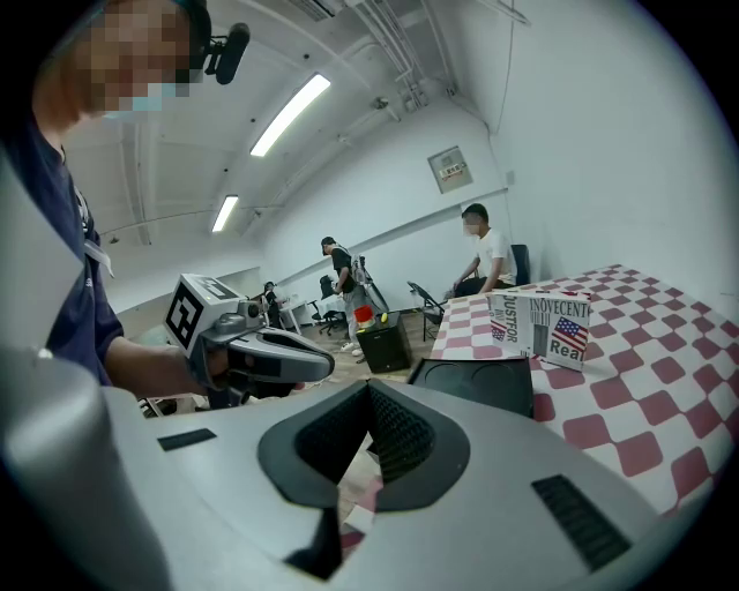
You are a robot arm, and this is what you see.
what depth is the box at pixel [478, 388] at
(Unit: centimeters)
27.1

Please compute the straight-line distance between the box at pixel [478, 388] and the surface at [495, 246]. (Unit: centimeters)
149.0

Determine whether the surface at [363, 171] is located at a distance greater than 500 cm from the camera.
no

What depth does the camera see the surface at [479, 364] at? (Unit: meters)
0.325

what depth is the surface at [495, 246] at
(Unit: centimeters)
129.5

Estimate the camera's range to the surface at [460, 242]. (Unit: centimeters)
233.1

